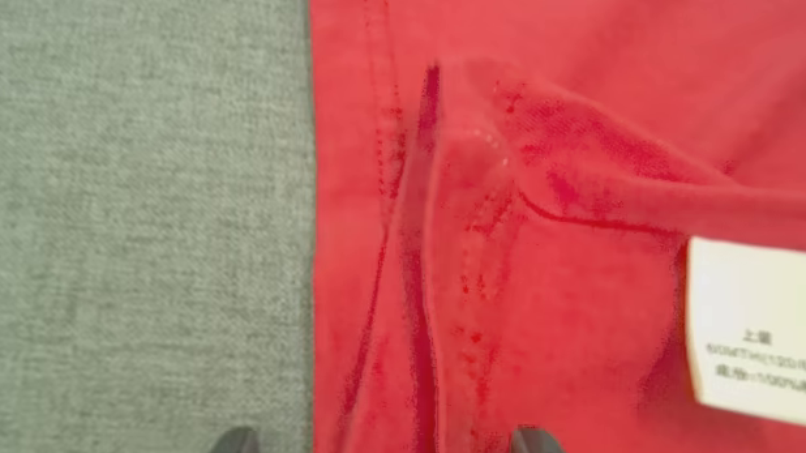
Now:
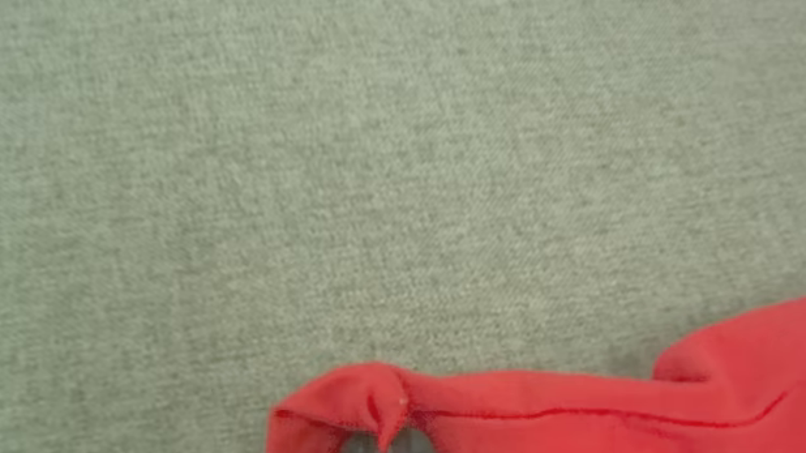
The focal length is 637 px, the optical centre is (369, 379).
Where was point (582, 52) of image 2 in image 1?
out of view
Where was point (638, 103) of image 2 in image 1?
out of view
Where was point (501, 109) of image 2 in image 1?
out of view
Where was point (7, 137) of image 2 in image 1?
out of view
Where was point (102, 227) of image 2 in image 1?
out of view
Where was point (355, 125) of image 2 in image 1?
out of view
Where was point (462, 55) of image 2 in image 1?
out of view
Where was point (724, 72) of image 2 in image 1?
out of view
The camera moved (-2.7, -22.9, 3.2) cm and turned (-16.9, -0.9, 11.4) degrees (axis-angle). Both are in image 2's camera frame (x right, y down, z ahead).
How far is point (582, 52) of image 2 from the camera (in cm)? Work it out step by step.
Match in image 1: out of view, so can't triangulate
Depth ≈ 12.9 cm
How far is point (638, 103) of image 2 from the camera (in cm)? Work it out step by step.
Match in image 1: out of view, so can't triangulate
Depth ≈ 12.6 cm
